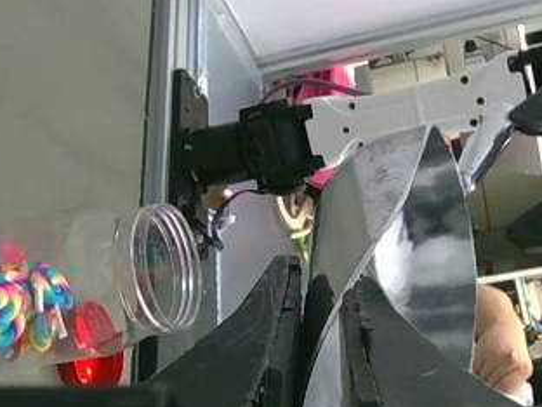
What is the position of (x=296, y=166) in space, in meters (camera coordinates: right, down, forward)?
(0.024, -0.035, 0.625)

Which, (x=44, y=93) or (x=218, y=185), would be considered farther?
(x=218, y=185)

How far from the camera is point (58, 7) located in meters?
0.523

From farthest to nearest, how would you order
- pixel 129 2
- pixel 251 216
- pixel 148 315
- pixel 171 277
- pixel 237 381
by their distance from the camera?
pixel 251 216 > pixel 129 2 > pixel 171 277 > pixel 148 315 > pixel 237 381

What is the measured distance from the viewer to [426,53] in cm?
99.3

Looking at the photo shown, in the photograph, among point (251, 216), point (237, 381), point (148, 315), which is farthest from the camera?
point (251, 216)

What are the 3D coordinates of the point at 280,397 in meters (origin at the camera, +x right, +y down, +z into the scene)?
(0.001, 0.025, 0.089)

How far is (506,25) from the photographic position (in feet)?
3.107

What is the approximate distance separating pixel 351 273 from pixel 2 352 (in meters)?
0.259

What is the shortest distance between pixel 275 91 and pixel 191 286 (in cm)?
69.4

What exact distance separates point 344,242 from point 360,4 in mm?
861

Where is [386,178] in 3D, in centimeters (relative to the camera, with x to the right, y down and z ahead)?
(2.5, -0.6, 14.8)

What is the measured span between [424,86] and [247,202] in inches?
14.17

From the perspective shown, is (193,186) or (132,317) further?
(193,186)

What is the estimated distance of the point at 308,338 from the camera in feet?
0.408

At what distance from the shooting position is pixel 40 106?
480 millimetres

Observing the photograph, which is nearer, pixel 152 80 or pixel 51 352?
pixel 51 352

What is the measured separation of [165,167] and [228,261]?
6.54 inches

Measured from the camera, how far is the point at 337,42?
1.018m

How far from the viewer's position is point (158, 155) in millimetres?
633

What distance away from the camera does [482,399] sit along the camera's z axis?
0.034 meters

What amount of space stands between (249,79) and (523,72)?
0.497 metres

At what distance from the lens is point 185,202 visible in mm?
658
